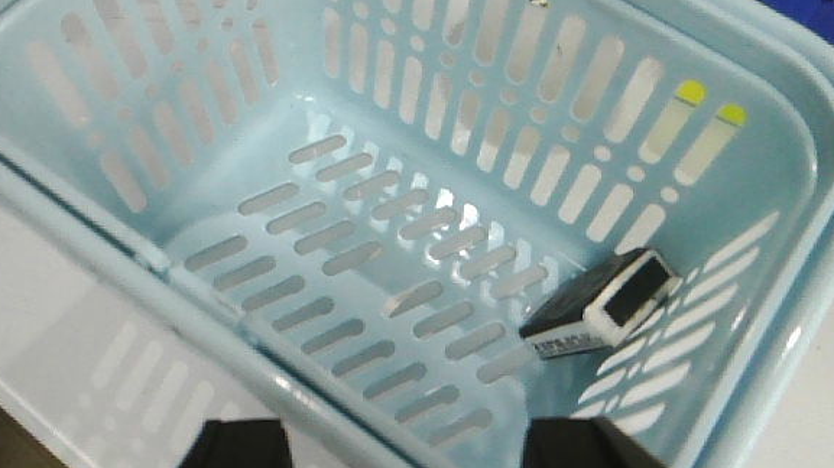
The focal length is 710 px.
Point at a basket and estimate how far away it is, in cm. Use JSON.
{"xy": [338, 159], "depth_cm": 45.1}
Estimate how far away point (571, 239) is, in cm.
41.9
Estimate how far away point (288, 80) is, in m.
0.446
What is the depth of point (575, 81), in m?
0.330
